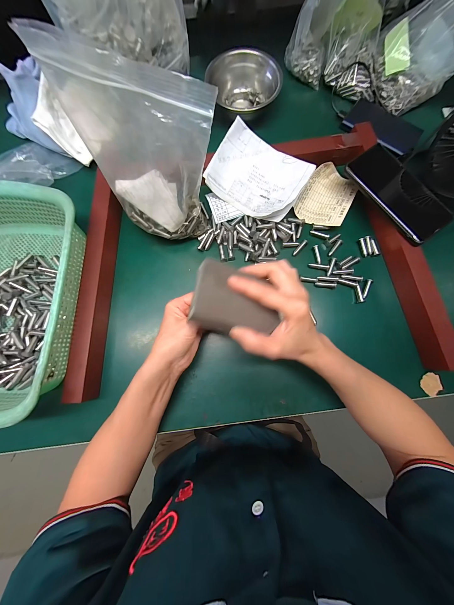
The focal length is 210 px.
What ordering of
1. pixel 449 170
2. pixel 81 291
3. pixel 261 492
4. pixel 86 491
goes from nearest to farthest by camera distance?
pixel 261 492 → pixel 86 491 → pixel 81 291 → pixel 449 170

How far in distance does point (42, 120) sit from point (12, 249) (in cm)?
20.1

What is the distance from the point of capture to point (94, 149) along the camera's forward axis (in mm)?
232

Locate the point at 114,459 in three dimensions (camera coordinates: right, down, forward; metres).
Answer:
(-0.130, 0.182, 0.238)

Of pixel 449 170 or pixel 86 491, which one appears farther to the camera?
pixel 449 170

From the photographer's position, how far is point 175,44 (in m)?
0.25

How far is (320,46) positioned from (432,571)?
0.68 m

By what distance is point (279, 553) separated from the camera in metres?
0.14

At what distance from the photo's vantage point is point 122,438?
24.2cm

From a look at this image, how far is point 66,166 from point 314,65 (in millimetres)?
491

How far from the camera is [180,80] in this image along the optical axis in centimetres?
15.6

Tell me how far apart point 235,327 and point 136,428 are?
178 mm

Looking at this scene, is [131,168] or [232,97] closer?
[131,168]

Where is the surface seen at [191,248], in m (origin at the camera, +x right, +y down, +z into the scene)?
(-0.060, -0.092, 0.350)

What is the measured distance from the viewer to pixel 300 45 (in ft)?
1.19

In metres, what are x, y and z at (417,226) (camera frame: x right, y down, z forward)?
(0.391, -0.156, 0.422)

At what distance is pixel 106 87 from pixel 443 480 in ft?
1.54

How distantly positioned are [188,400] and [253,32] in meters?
0.72

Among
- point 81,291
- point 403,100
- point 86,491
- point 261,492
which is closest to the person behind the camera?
point 261,492

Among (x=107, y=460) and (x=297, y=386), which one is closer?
(x=107, y=460)

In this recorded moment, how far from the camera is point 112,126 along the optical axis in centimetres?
19.8

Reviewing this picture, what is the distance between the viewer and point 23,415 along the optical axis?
0.22m

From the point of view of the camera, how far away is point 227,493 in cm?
19.3
